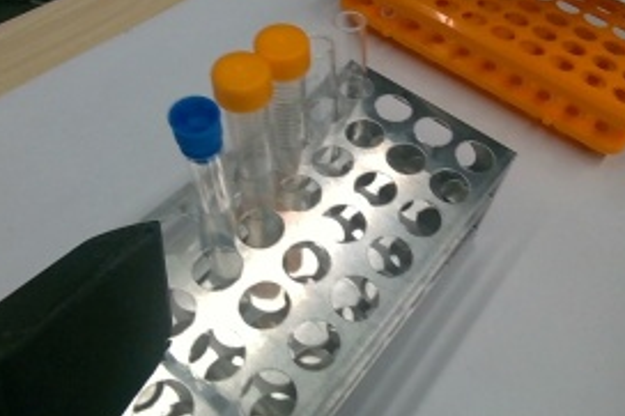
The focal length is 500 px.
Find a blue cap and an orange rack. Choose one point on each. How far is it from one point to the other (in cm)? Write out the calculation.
Blue cap: pixel (194, 113), depth ≈ 16.0 cm
Orange rack: pixel (543, 40), depth ≈ 34.0 cm
Difference across the image ≈ 19.5 cm
Depth difference = 34.0 - 16.0 = 18.0 cm
Straight-line distance = sqrt(difference across the image^2 + depth difference^2) = sqrt(19.5^2 + 18.0^2) = 26.5 cm
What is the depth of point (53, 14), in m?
0.40
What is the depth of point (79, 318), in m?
0.06
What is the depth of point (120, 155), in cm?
30.4
